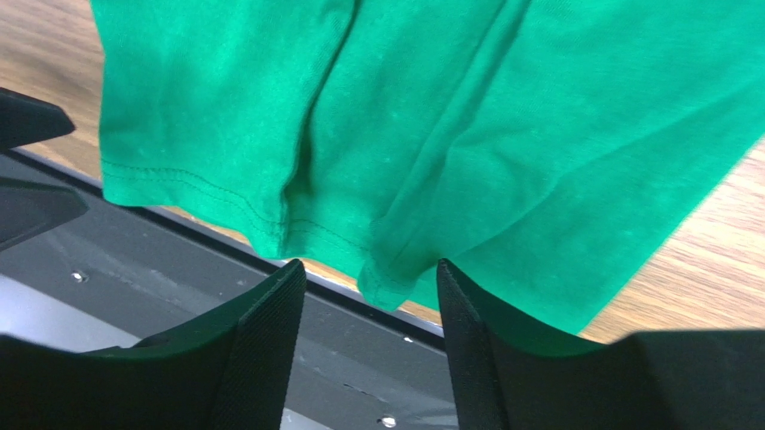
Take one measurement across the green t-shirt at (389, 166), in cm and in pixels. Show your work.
True span ≈ 25.7 cm
Edge pixels: (102, 166), (733, 166)
Span in pixels = 733 − 102 = 631 px
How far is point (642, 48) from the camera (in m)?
0.11
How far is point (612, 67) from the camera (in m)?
0.12
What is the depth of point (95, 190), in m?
0.24
